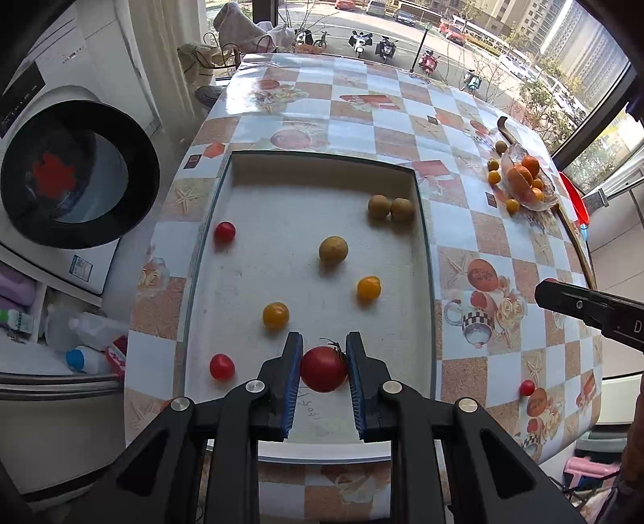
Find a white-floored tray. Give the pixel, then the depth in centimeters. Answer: 322,161, 25.4 centimeters
